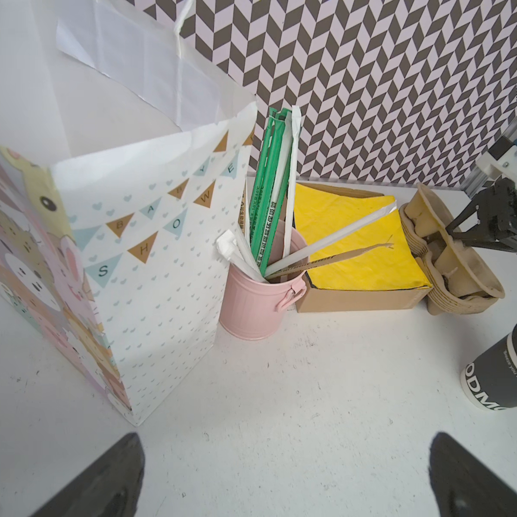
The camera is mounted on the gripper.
Would a gripper starting at the right edge of the image have less or more risk of hitting the paper bag at (x=92, y=234) than one at the left edge?
Answer:
less
After a pan to centre the paper bag at (x=92, y=234) that stops halfway, on which side of centre does the paper bag at (x=92, y=234) remain, left or right?
Answer:
left
